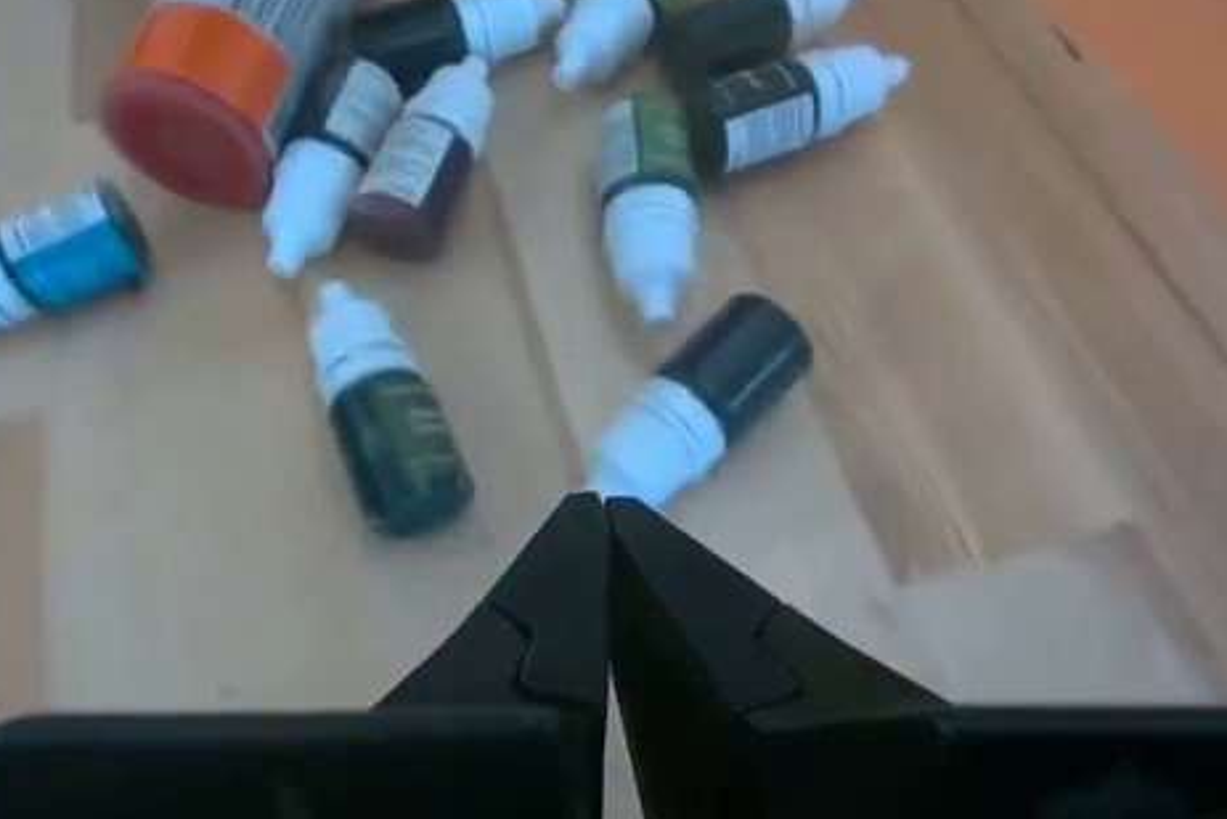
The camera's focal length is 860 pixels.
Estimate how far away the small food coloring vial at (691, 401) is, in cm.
13.8
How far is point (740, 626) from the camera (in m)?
0.070
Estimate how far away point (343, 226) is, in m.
0.176
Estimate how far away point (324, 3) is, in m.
0.181
